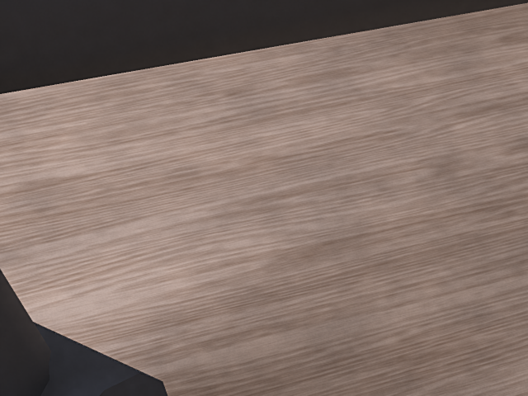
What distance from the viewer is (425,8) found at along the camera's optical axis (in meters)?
0.358

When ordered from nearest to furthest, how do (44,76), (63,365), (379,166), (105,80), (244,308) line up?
(44,76)
(63,365)
(244,308)
(379,166)
(105,80)

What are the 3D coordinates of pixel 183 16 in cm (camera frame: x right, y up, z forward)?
(-2.1, 4.8, 29.6)

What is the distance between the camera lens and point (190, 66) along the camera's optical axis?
2.739 ft

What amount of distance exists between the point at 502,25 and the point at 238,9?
0.619m

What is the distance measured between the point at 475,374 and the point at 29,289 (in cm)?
25.3

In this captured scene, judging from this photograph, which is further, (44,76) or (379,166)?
(379,166)

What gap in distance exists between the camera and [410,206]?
700 millimetres

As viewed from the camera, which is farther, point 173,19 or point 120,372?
point 120,372

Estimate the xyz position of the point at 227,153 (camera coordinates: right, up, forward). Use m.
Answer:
(-0.024, 0.029, 0.745)

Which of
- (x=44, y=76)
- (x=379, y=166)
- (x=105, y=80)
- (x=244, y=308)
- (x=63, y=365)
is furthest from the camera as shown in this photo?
(x=105, y=80)

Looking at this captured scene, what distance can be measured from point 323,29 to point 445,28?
56.3 centimetres

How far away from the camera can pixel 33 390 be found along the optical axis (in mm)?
378

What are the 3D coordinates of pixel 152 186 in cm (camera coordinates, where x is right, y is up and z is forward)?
(-7.1, 0.7, 71.6)

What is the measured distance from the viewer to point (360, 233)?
26.76 inches

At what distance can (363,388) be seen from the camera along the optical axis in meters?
0.579

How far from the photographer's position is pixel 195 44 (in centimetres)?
30.9

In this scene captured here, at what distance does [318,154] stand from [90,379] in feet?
1.241

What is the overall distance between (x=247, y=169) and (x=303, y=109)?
0.082 meters

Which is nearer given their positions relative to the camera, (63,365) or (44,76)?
(44,76)

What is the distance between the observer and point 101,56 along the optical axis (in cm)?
29.1

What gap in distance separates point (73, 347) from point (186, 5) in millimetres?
167

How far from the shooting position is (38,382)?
0.382 meters
